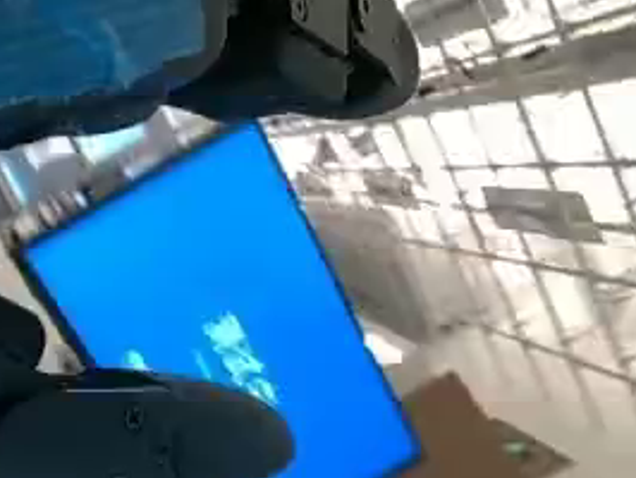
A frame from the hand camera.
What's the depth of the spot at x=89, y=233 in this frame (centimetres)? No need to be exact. 113
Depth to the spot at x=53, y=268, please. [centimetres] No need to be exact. 113
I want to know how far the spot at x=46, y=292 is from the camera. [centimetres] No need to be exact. 114
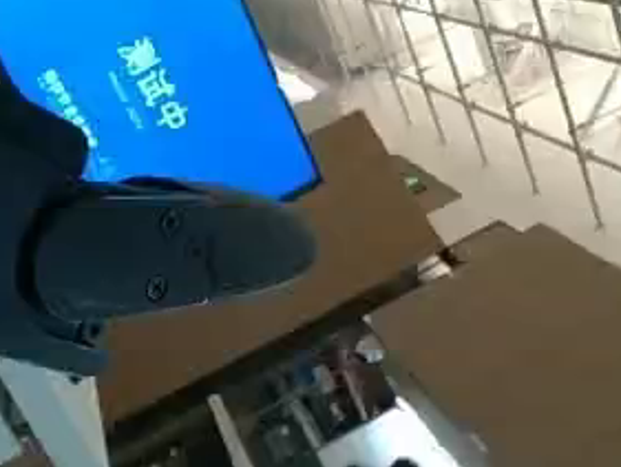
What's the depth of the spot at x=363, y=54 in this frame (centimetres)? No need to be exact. 574
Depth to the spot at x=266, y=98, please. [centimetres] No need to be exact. 126
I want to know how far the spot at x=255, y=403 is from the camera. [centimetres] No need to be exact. 389
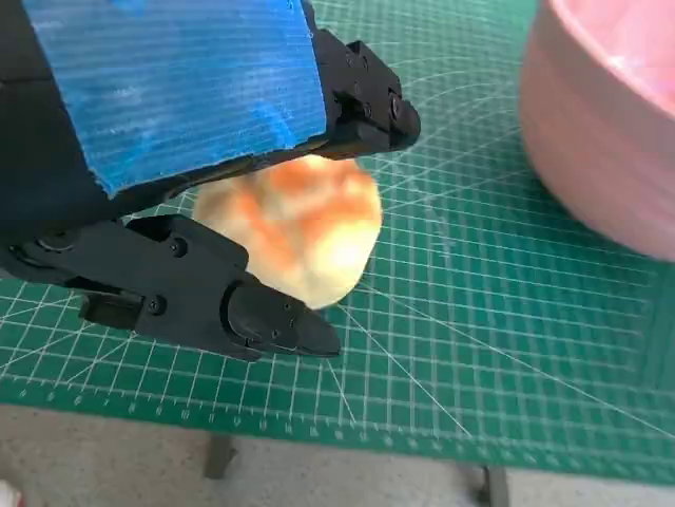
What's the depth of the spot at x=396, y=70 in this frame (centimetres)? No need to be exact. 29
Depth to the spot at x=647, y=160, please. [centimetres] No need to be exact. 15
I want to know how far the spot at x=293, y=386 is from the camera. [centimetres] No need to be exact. 16
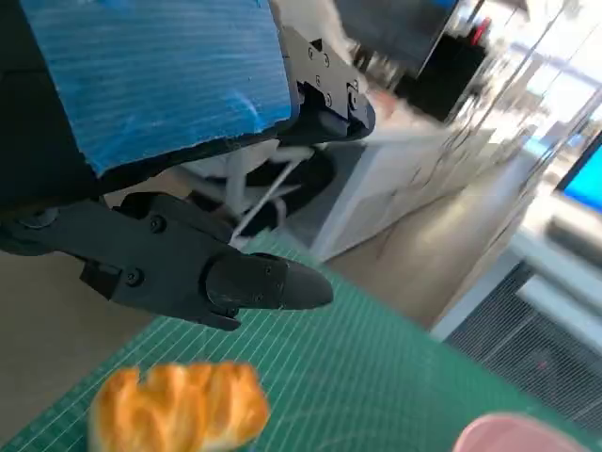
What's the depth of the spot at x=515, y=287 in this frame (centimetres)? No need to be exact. 89
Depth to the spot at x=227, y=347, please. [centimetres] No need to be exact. 33
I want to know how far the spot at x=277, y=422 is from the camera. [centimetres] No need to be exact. 29
